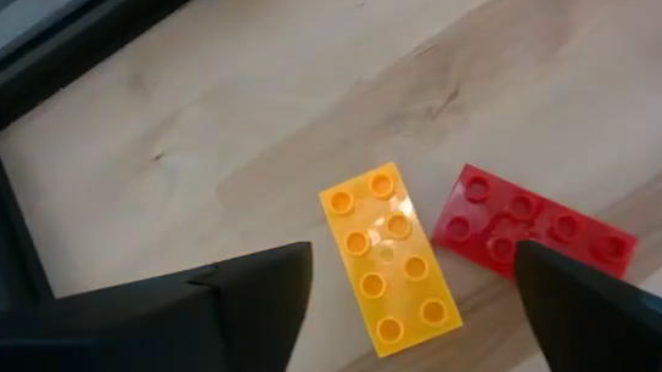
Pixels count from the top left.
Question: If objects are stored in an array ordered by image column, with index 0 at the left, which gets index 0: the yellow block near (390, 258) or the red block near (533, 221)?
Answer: The yellow block

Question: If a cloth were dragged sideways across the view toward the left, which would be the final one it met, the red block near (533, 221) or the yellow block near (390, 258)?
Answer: The yellow block

